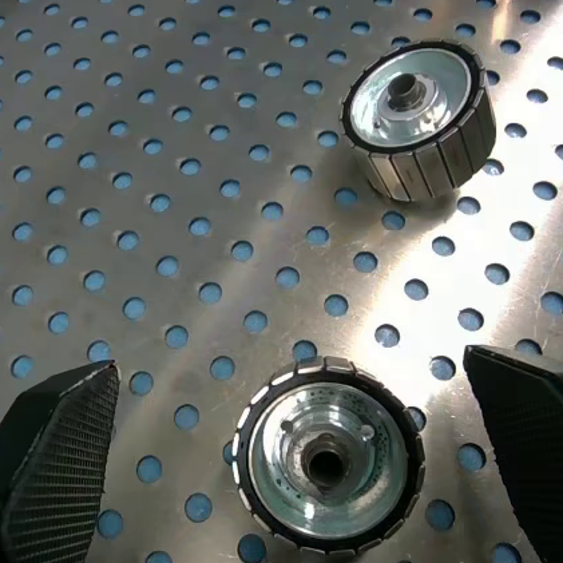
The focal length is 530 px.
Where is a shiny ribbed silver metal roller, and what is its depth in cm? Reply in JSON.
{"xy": [416, 117], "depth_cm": 13.3}
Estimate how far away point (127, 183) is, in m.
0.17
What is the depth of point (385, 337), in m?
0.13
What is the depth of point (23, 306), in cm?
15.2
